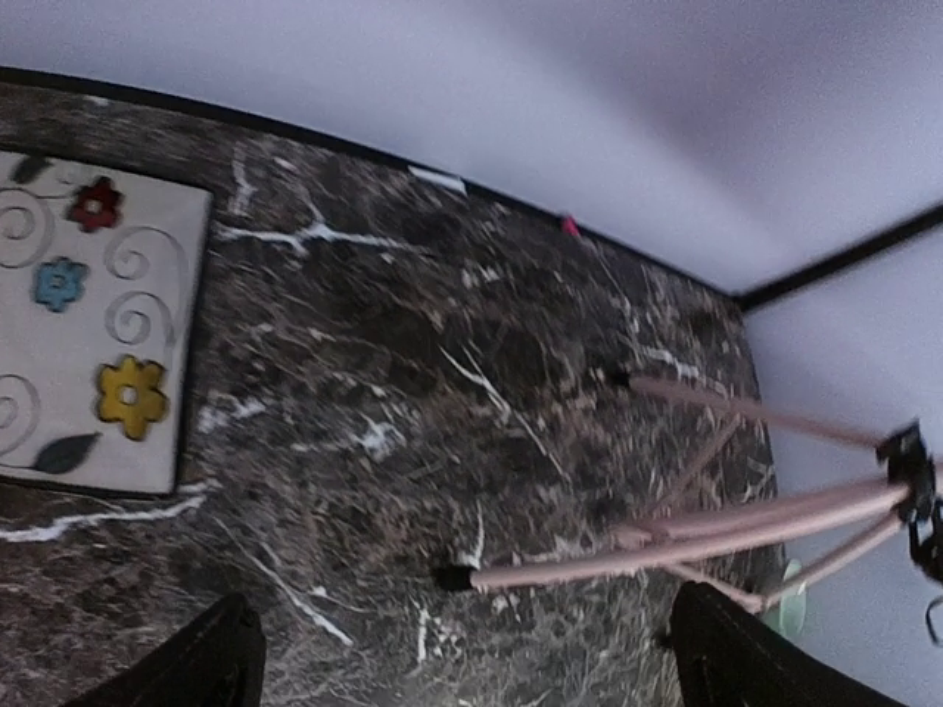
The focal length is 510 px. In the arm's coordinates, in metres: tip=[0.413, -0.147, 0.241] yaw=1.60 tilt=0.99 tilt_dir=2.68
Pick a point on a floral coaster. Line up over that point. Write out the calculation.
Floral coaster: pixel (99, 243)
Where the gripper would land: (247, 574)
Error right in the image ≈ -0.130 m
Error up in the image ≈ 0.183 m
Image right, in the arm's axes = (cos(yaw), sin(yaw)) = (cos(1.60), sin(1.60)) = (-0.029, 1.000)
Image up, in the arm's axes = (-sin(yaw), cos(yaw)) = (-1.000, -0.029)
Move = error right × image right + error up × image up = -0.130 × (-0.029, 1.000) + 0.183 × (-1.000, -0.029) = (-0.179, -0.135) m
Goal = tip + move = (0.413, -0.147) + (-0.179, -0.135) = (0.234, -0.282) m
Distance to move = √((-0.179)² + (-0.135)²) = 0.224 m
Already lined up (within 0.02 m)? 0.224 ≥ 0.02, so no
